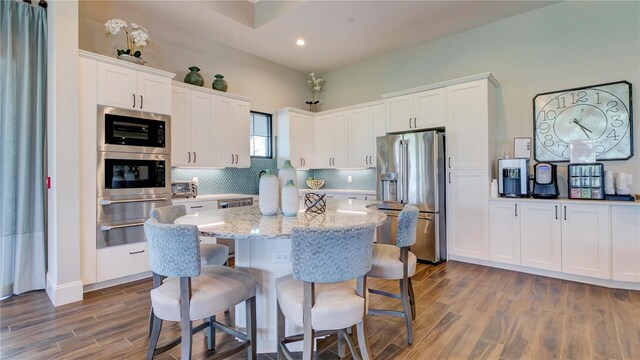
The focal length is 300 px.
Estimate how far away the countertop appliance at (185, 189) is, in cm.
416.0
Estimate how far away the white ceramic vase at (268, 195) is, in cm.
215.1
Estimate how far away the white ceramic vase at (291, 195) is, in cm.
211.9
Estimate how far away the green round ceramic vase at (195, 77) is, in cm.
423.8
